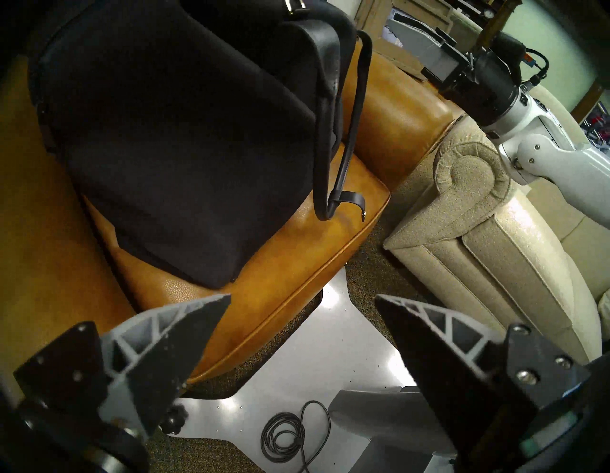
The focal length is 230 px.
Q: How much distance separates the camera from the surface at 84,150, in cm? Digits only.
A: 13.3
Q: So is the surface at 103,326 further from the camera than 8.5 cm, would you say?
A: yes
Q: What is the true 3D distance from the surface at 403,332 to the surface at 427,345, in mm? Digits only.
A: 16
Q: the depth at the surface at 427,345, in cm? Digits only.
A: 7.4
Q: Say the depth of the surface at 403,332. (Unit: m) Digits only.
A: 0.089
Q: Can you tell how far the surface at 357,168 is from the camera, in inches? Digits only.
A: 20.2
